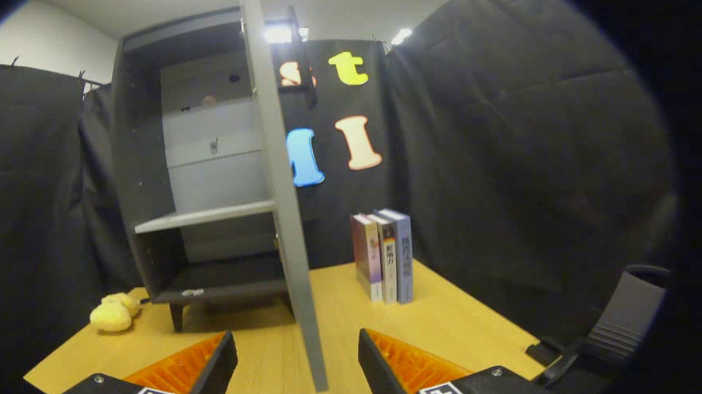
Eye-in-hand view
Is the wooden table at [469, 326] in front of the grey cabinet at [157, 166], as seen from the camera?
yes
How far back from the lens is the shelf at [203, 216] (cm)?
about 45.1 cm
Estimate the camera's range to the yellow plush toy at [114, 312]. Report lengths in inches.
about 15.8 in
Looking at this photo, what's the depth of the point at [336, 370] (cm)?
about 33.9 cm
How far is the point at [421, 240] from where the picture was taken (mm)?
about 1219 mm
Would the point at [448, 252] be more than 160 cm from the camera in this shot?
no
